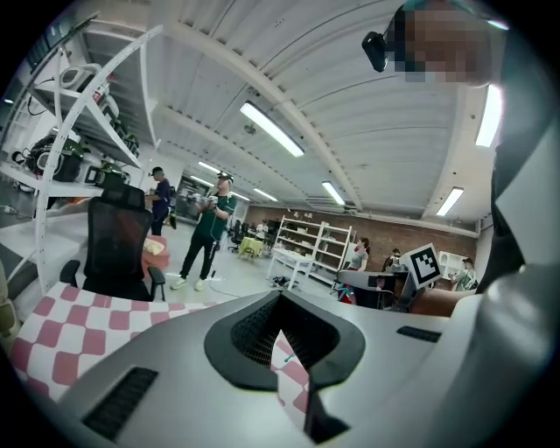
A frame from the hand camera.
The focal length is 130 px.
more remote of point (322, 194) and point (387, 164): point (322, 194)
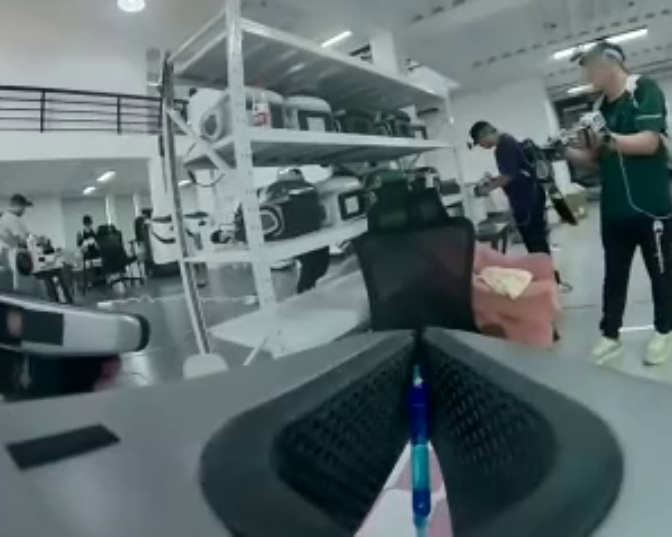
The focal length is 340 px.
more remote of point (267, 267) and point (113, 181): point (113, 181)
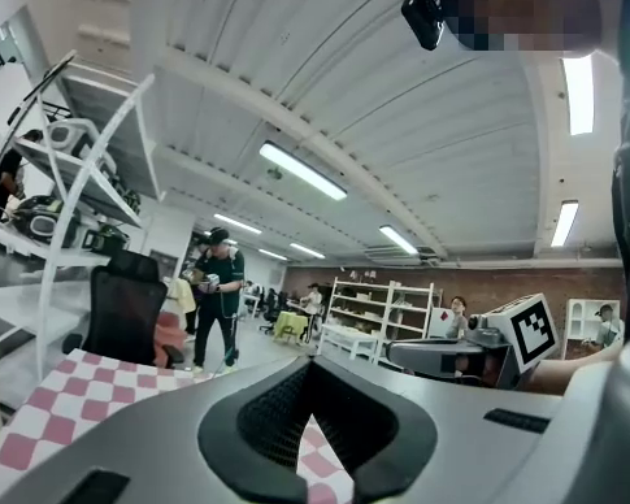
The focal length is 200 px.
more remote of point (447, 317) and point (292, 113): point (447, 317)
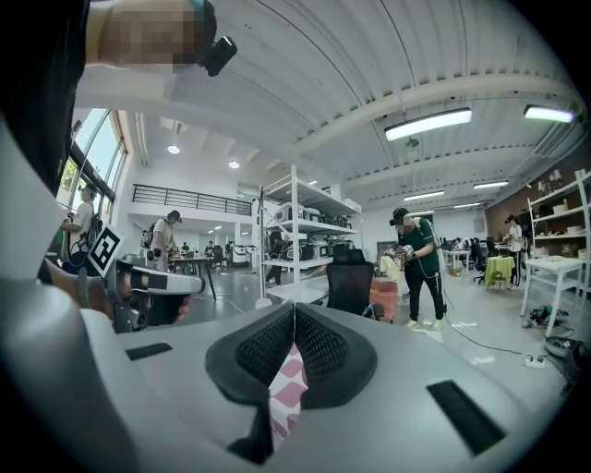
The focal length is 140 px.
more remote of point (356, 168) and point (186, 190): point (186, 190)
